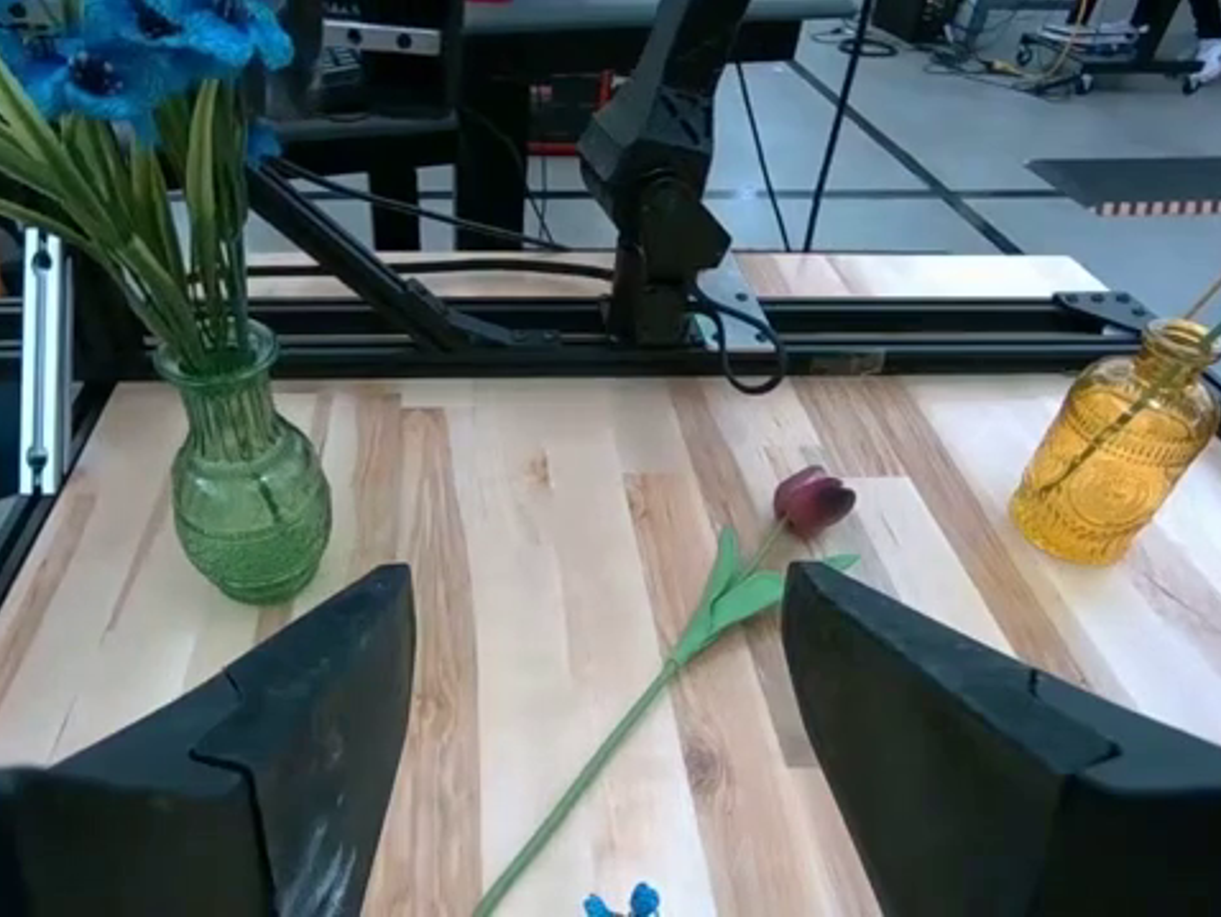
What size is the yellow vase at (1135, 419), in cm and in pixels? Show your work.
True size: about 13.5 cm
Edge pixels: (1040, 548), (1204, 327)
Size in the image = sqrt((1204 - 1040)^2 + (548 - 327)^2) = 275 px
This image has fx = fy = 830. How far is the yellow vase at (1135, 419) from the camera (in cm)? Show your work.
Distance = focal length * true size / size in the image = 830 * 13.5 / 275 = 40.7 cm
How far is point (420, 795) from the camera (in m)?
0.338
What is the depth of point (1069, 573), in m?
0.445
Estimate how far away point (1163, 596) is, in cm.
43.5
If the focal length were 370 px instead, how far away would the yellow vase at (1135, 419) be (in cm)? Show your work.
Distance = focal length * true size / size in the image = 370 * 13.5 / 275 = 18.2 cm
